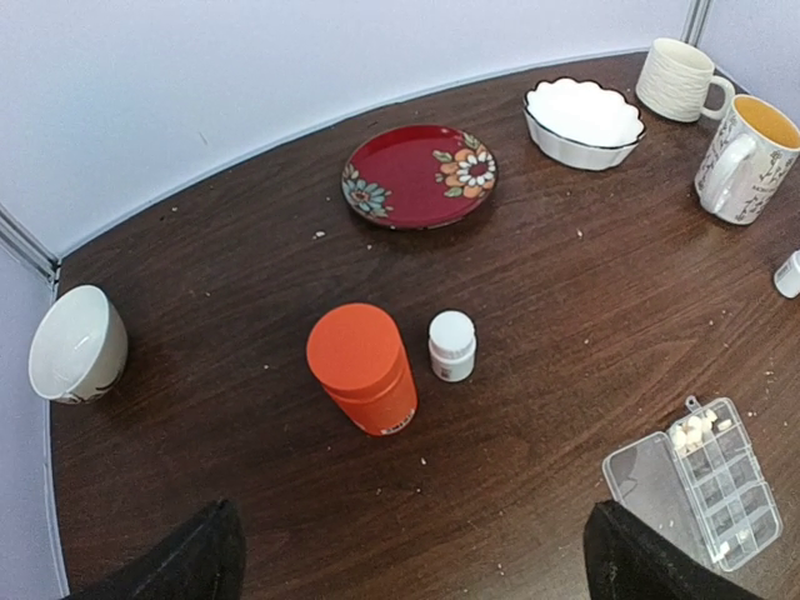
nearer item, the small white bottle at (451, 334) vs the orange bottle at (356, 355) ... the orange bottle
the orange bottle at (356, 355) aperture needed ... 4.6 centimeters
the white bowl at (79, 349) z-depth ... 33.2 centimeters
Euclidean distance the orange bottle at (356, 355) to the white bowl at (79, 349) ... 32.7 centimeters
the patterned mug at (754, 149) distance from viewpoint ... 27.9 centimeters
